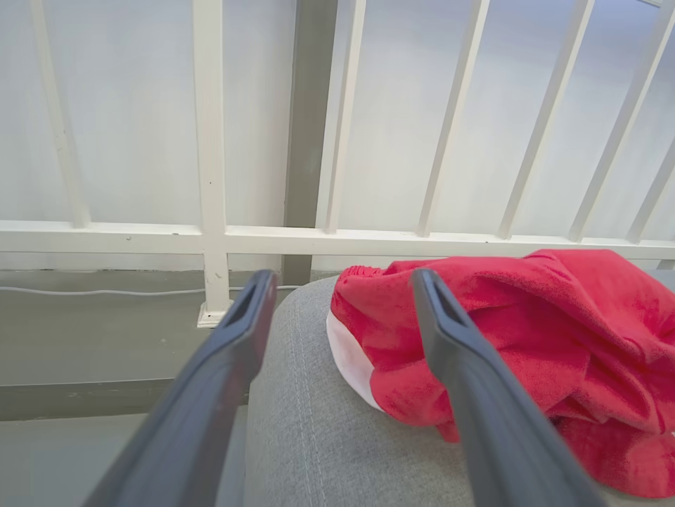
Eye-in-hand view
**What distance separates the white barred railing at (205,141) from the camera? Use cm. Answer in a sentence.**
Relative to the camera, the white barred railing at (205,141) sits at a depth of 50.1 centimetres.

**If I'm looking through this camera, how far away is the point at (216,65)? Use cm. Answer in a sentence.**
From where the picture was taken, the point at (216,65) is about 46.1 centimetres away.

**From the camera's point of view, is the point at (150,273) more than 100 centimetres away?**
Nope

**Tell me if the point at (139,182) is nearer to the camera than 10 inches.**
Nope

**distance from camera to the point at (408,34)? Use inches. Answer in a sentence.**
The depth of the point at (408,34) is 27.9 inches.

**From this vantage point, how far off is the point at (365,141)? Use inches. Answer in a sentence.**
In camera coordinates, the point at (365,141) has a depth of 31.5 inches.

